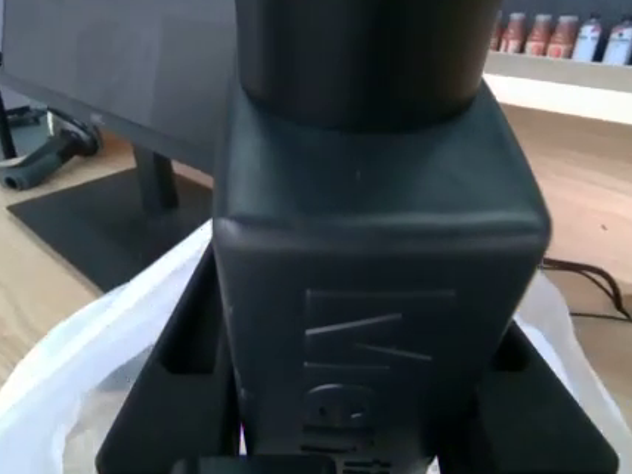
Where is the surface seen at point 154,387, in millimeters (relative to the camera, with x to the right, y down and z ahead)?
(-26, 24, 75)

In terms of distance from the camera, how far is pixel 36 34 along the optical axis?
481 millimetres

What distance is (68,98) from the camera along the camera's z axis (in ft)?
1.46

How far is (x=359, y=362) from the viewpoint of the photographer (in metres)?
0.07

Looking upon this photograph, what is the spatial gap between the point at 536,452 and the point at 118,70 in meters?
0.40

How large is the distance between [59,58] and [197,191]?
0.18m

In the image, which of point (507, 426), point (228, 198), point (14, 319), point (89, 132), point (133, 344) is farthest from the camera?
point (89, 132)

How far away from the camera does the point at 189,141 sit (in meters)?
0.33

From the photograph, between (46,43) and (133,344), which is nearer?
(133,344)

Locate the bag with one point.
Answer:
(65, 402)

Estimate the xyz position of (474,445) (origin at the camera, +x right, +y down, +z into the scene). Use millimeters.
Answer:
(25, 32, 76)

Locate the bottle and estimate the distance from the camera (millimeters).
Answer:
(377, 262), 53 millimeters

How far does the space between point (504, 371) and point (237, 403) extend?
48 mm

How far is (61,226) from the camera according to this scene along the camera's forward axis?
1.497 feet

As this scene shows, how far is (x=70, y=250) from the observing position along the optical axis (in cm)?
42.1

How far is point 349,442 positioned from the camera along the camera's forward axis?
8.3 centimetres

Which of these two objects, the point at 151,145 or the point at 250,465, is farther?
the point at 151,145

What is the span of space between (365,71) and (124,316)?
0.18m

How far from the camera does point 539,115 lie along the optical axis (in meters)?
0.39
